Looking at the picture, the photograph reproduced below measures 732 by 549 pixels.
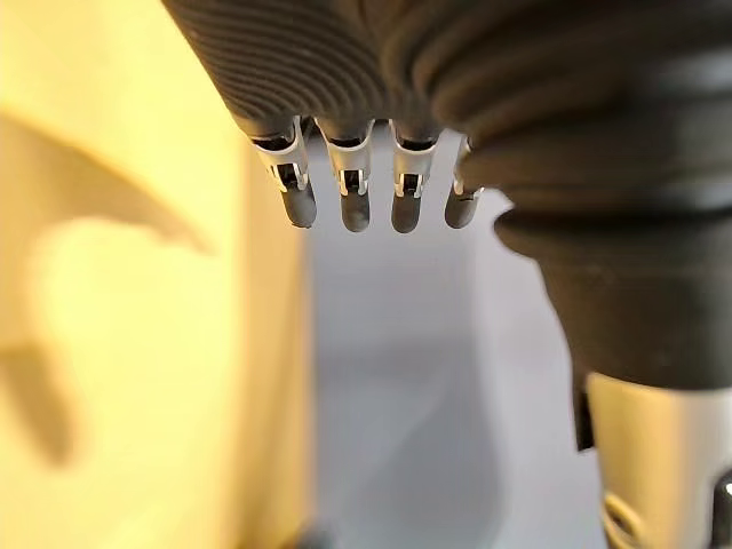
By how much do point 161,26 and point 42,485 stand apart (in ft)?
0.621

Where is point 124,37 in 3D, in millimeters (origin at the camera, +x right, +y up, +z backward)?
(-100, 99, -137)

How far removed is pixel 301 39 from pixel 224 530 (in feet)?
0.747

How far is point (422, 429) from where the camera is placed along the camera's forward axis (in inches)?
24.25

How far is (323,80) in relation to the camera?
0.072 meters

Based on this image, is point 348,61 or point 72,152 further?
point 72,152

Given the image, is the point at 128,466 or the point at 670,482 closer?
the point at 670,482

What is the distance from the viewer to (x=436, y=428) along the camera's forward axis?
24.12 inches

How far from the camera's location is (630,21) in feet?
0.129

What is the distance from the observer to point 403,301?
65.2 centimetres

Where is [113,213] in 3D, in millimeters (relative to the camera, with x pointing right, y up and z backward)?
(-95, 27, -127)

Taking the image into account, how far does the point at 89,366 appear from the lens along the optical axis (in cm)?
11.3

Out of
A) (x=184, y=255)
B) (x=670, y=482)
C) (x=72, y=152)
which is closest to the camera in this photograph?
(x=670, y=482)

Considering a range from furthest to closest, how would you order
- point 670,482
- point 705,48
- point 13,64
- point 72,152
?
point 72,152 → point 13,64 → point 670,482 → point 705,48

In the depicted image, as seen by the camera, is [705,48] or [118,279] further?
[118,279]

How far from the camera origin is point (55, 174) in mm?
104

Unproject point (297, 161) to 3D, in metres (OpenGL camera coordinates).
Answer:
(-0.027, 0.043, -0.120)

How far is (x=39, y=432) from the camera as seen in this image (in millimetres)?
95

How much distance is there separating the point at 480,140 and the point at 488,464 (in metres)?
0.643

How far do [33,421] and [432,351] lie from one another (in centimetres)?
57.9

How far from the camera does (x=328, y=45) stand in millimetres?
61

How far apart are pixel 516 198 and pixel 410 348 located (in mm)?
591

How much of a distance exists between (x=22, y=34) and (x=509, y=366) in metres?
0.645
